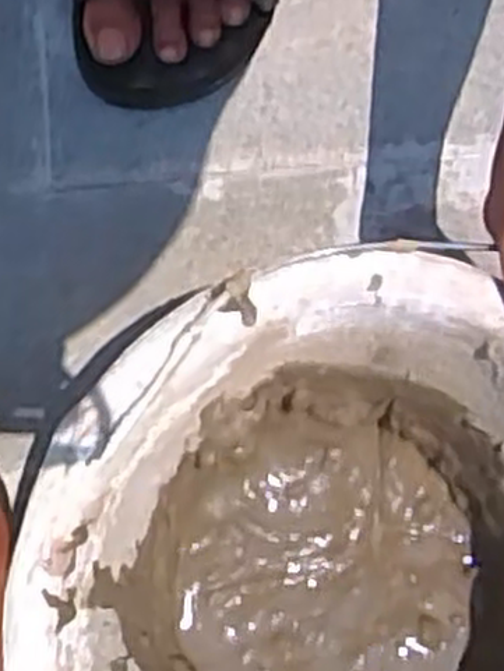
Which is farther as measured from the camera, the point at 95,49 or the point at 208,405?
the point at 95,49

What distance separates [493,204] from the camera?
1.336ft

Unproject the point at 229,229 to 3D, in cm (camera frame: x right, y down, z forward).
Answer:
(-1.2, -5.7, 55.7)

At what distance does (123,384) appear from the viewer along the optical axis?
379mm

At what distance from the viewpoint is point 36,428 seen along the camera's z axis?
1.796ft

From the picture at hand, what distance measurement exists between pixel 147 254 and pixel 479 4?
0.754 ft

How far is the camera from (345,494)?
0.526 m

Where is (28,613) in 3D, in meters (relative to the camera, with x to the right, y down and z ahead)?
(-0.079, 0.099, 0.367)

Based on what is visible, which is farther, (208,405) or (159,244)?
(159,244)

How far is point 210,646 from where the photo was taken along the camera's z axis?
50.2 centimetres

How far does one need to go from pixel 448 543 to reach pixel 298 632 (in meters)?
0.089

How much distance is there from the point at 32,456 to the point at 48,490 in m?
0.180

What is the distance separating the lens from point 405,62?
56.7cm

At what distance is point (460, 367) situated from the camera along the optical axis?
1.399 feet

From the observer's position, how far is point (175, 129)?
558 millimetres

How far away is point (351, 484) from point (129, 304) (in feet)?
0.497

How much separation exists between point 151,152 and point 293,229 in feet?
0.286

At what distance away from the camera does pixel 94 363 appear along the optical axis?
548mm

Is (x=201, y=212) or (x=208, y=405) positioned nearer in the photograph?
(x=208, y=405)

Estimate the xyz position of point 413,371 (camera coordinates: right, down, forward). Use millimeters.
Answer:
(71, 16, 446)

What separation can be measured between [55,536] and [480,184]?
30.8 centimetres
